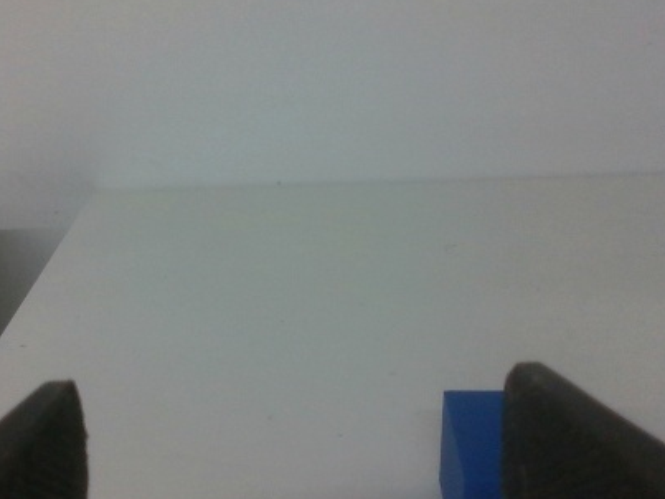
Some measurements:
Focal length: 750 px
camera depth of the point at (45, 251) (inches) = 27
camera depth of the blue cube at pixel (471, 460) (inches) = 11
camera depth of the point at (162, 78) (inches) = 23
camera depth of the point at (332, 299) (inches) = 19
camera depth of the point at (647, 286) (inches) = 19
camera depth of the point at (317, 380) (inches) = 16
